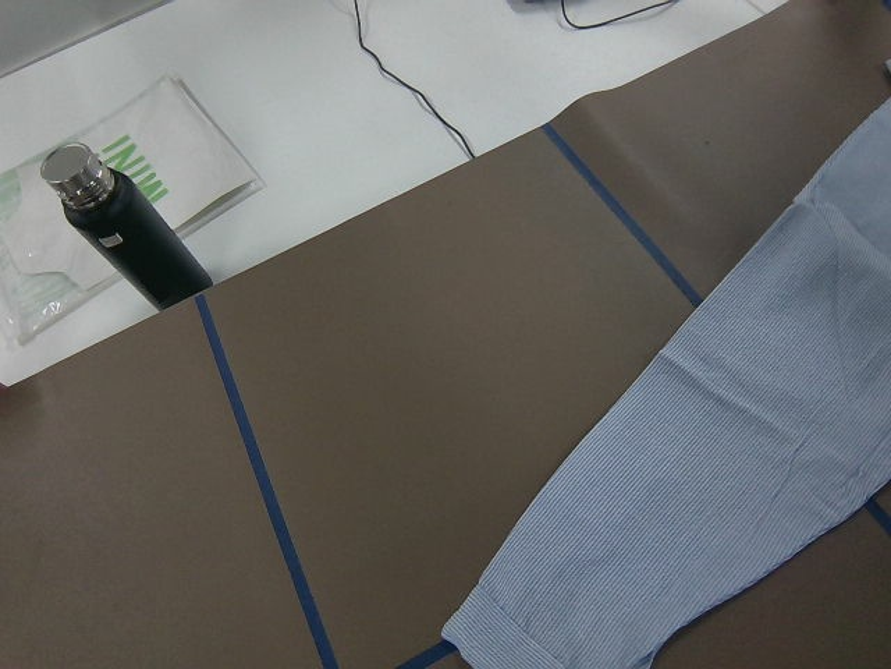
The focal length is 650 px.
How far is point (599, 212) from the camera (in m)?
0.63
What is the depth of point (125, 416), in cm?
59.4
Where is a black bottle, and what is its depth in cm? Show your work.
Location: (103, 202)
Opposite edges: (99, 251), (148, 201)
Apparent size = √((148 − 99)² + (251 − 201)²) = 70 px
Actual size ≈ 6.6 cm
Distance = focal length × actual size ÷ apparent size = 650 × 6.6 ÷ 70 = 61.3 cm
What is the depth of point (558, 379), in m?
0.55
